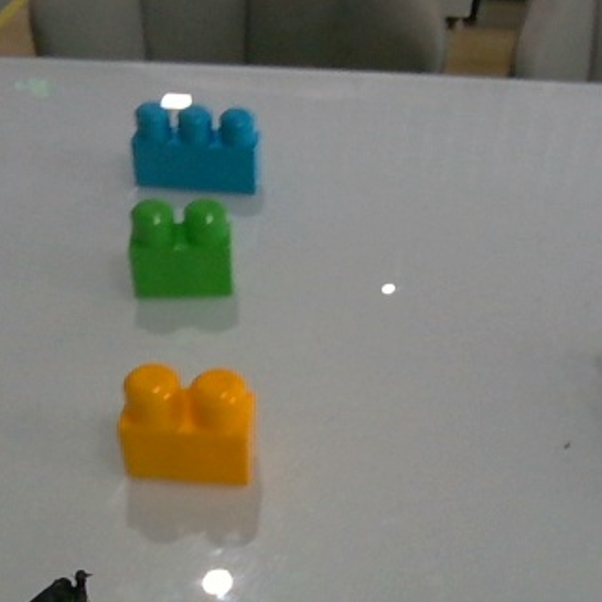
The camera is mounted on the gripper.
Right now, the green brick is 16 inches from the gripper tips.
